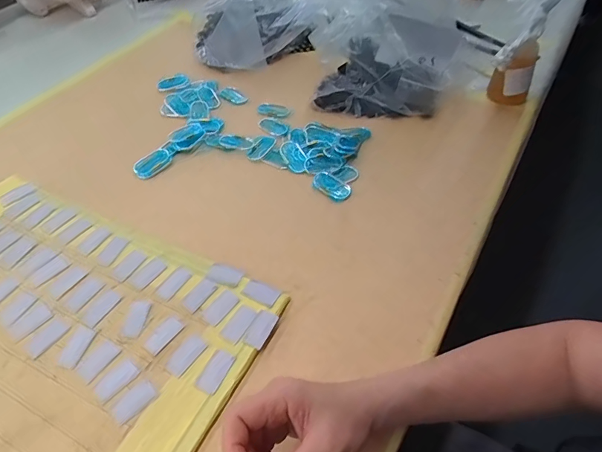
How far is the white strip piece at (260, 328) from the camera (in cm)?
44.7
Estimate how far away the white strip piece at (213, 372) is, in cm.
42.1
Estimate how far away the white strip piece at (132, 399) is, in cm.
40.4
